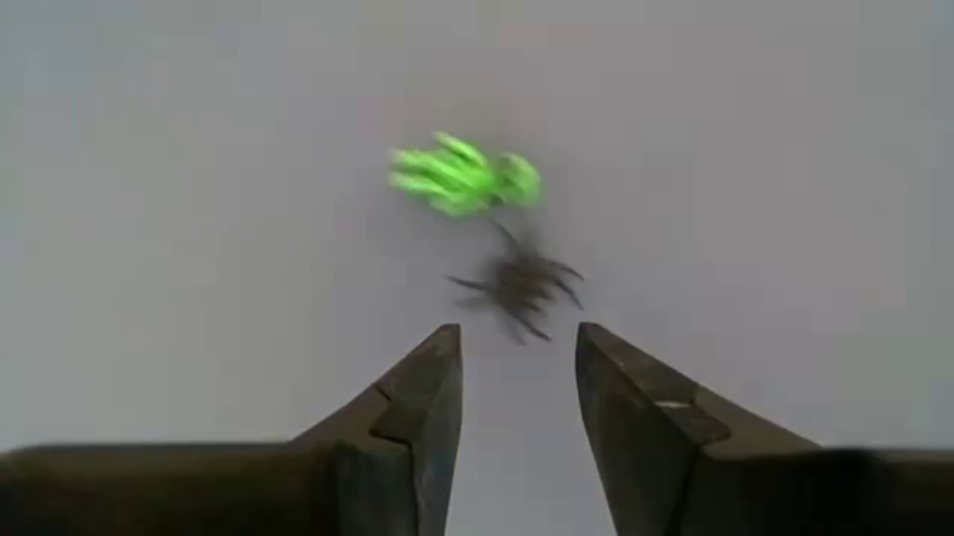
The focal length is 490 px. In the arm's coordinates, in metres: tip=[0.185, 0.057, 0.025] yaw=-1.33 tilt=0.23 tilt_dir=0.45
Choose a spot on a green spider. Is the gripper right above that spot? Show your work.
Green spider: at (464, 176)
Spot straight below the gripper: (516, 313)
Offset right in the picture ≈ -0.014 m
Offset up in the picture ≈ 0.039 m
Picture right, in the arm's axes = (cos(yaw), sin(yaw)) = (cos(-1.33), sin(-1.33)) = (0.238, -0.971)
Picture up, in the arm's axes = (-sin(yaw), cos(yaw)) = (0.971, 0.238)
Move = offset right · picture right + offset up · picture up = -0.014 · (0.238, -0.971) + 0.039 · (0.971, 0.238) = (0.035, 0.023) m
Target = tip + move = (0.185, 0.057) + (0.035, 0.023) = (0.220, 0.080) m
Distance to move = √(0.035² + 0.023²) = 0.042 m
Lined up (within 0.02 m)? 0.042 ≥ 0.02, so no
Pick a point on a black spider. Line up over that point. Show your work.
Black spider: at (520, 283)
Spot straight below the gripper: (516, 313)
Offset right in the picture ≈ 0.001 m
Offset up in the picture ≈ 0.009 m
Picture right, in the arm's axes = (cos(yaw), sin(yaw)) = (cos(-1.33), sin(-1.33)) = (0.238, -0.971)
Picture up, in the arm's axes = (-sin(yaw), cos(yaw)) = (0.971, 0.238)
Move = offset right · picture right + offset up · picture up = 0.001 · (0.238, -0.971) + 0.009 · (0.971, 0.238) = (0.009, 0.001) m
Target = tip + move = (0.185, 0.057) + (0.009, 0.001) = (0.194, 0.058) m
Distance to move = √(0.009² + 0.001²) = 0.009 m
Already lined up (within 0.02 m)? 0.009 < 0.02, so yes
